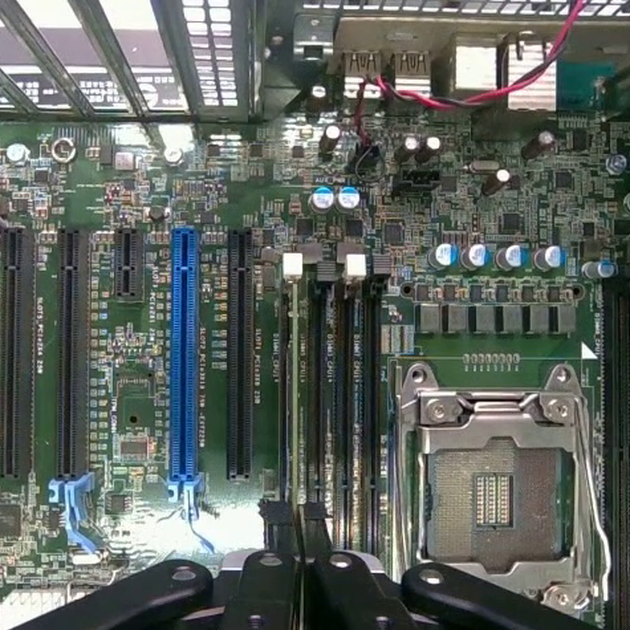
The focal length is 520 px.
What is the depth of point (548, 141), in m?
0.189
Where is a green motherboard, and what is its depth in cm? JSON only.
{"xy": [130, 425], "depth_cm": 19.4}
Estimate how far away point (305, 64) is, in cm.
18.2
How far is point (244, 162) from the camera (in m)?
0.198
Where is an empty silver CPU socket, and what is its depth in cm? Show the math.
Pixel: (495, 498)
Edges: (397, 486), (596, 489)
Size in the image = √((596 − 397)² + (489 − 486)²) = 199 px
Physical size ≈ 7.5 cm
Distance = focal length × physical size ÷ size in the image = 520 × 7.5 ÷ 199 = 19.6 cm
